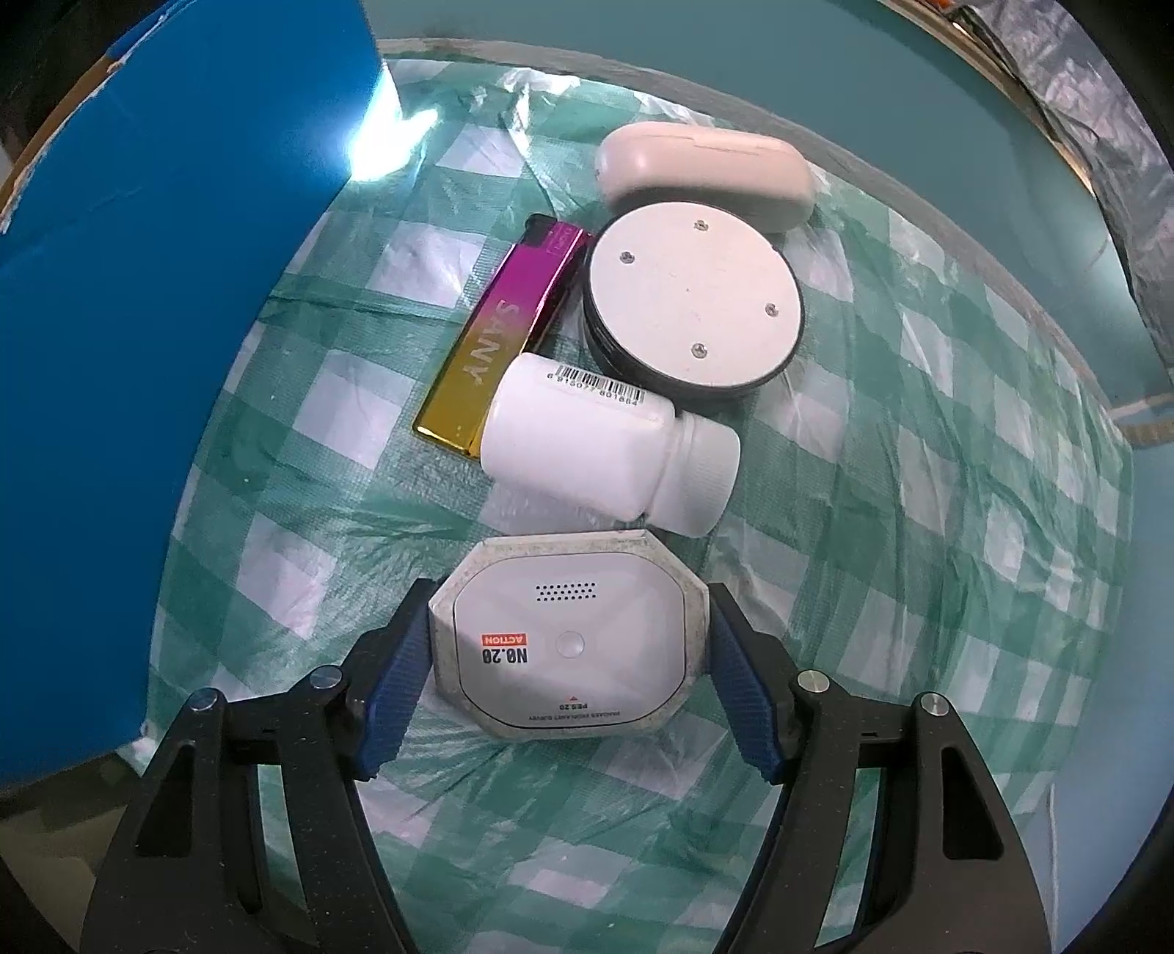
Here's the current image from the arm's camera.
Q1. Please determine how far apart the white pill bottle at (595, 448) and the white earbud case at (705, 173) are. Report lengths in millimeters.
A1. 89 mm

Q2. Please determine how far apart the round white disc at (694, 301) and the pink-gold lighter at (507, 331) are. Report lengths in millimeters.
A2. 51 mm

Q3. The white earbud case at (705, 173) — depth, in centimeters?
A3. 10.6 cm

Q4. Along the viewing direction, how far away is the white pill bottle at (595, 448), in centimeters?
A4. 9.8 cm

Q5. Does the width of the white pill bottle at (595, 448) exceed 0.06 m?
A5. No

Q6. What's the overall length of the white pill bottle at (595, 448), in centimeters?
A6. 5.8 cm

